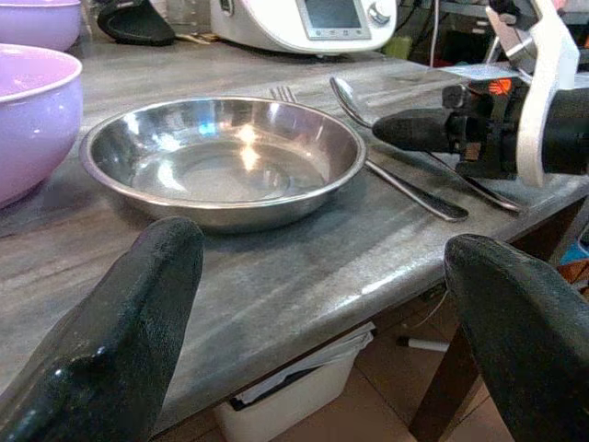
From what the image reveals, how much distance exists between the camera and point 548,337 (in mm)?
63

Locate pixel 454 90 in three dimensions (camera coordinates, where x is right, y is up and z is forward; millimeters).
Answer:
(96, 79, 228)

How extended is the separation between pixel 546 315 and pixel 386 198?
0.169 meters

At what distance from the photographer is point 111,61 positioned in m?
0.459

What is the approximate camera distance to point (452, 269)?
3.80 inches

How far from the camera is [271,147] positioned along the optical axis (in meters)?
0.260

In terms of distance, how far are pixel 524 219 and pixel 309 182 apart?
13.1cm

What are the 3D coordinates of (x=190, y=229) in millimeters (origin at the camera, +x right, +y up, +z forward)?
(-26, -2, 90)

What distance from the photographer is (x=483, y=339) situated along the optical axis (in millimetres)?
81

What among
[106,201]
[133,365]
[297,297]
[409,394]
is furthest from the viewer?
[409,394]

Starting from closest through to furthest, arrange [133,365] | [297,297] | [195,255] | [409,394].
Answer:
[133,365] < [195,255] < [297,297] < [409,394]

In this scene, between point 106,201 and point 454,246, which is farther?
point 106,201

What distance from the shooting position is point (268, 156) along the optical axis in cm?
25.5

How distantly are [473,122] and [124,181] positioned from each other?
0.208 metres

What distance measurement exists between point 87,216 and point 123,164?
0.130ft

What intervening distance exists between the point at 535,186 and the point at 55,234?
0.254 metres

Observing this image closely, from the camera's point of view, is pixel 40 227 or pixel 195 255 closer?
pixel 195 255

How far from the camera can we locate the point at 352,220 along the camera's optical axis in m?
0.210

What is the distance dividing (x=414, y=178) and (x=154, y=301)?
220 mm

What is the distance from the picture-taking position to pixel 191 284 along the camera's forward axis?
91mm

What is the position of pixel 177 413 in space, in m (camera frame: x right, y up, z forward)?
(-0.040, -0.065, 0.125)

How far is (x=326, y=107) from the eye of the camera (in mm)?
366

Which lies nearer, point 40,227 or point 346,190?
point 40,227
